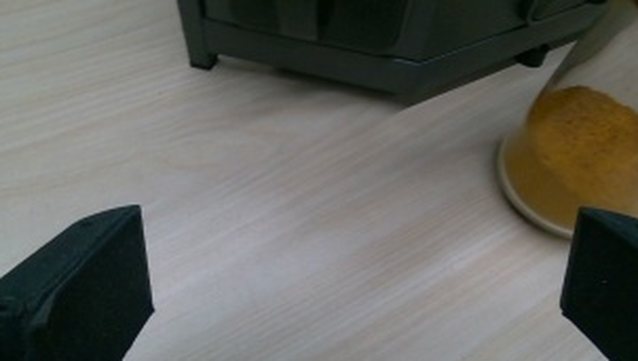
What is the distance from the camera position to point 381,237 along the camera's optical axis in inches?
5.40

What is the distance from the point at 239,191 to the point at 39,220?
5.9 centimetres

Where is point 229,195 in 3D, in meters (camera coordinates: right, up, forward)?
(-0.028, -0.005, 0.143)

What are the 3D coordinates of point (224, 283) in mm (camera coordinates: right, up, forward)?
(-26, -28, 124)

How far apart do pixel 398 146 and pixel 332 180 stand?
29 millimetres

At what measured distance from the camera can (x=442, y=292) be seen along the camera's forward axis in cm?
12.8

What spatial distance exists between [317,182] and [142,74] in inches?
3.25

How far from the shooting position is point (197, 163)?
0.491 ft

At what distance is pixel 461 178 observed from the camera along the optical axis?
6.08 inches

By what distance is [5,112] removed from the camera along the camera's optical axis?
0.518ft

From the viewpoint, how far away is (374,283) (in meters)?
0.13

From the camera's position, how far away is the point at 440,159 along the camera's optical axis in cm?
15.9

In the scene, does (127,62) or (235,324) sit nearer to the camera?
(235,324)

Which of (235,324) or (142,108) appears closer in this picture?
(235,324)

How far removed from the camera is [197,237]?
0.13m

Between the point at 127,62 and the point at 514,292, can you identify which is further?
the point at 127,62

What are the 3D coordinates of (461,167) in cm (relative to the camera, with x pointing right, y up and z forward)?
(4.9, 0.4, 15.8)

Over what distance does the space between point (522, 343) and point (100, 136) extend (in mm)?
145

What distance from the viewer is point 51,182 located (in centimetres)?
14.1

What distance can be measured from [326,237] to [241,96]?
0.221ft

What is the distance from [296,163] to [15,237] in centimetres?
8.5
